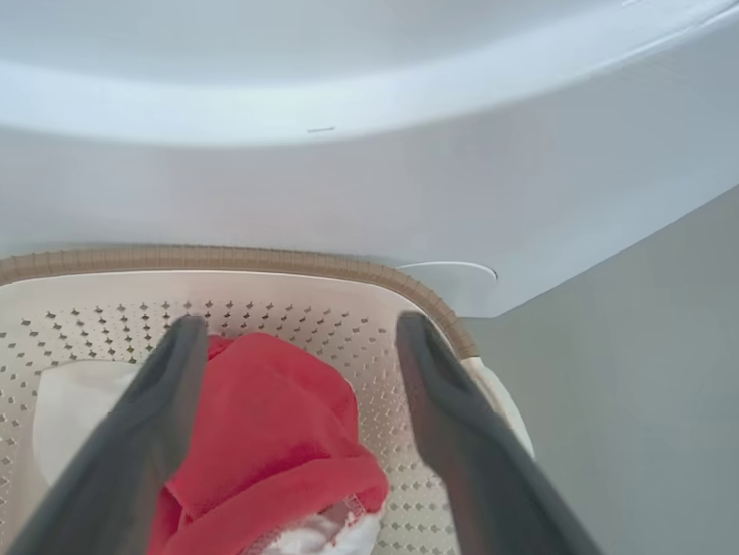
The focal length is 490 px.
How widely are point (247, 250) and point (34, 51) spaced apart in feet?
0.461

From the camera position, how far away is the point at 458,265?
0.349 meters

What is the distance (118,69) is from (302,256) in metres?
0.141

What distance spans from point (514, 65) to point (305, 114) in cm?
8.1

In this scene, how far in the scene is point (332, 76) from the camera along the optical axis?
0.192 meters

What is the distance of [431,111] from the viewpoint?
205mm

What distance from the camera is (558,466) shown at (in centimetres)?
45.1

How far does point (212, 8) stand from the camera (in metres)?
0.166

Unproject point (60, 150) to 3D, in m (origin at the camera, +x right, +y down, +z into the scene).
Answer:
(-0.126, -0.053, 0.187)

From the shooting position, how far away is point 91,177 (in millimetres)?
206

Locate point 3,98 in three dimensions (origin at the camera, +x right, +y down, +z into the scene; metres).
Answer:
(-0.135, -0.067, 0.165)

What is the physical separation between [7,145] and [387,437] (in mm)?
237

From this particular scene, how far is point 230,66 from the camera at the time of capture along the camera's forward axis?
0.606 ft

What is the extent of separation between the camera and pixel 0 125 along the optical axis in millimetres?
169

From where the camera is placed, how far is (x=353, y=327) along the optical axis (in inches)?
11.43

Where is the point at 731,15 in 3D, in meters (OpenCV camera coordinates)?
(0.126, -0.091, 0.183)

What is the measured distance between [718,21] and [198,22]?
0.601ft

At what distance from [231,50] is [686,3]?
15.8cm
